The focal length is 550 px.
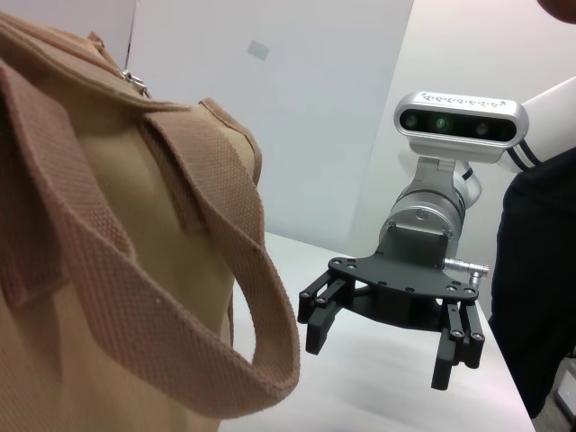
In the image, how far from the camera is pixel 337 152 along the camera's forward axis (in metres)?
0.902

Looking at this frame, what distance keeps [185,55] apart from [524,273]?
802 millimetres

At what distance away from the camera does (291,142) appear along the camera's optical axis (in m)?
0.904

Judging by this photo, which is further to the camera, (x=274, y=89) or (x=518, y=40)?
(x=518, y=40)

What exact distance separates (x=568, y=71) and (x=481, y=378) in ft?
3.790

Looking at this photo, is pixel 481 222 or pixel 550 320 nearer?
pixel 550 320

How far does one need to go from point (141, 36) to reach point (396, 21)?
1.290 feet

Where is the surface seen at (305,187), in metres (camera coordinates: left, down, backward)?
(-0.040, -0.052, -0.923)

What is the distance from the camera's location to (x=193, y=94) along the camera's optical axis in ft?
2.917

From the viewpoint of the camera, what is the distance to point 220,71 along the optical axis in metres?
0.879

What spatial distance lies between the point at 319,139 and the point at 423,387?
491mm

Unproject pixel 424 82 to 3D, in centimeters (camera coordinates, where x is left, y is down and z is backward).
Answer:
(-37.5, -35.9, -145.4)

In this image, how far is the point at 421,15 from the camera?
4.650ft

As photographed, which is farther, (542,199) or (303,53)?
(542,199)

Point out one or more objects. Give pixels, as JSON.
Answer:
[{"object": "bag", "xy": [109, 271]}]

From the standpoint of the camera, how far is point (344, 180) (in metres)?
0.914

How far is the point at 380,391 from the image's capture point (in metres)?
0.478

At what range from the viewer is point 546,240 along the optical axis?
1.112 metres
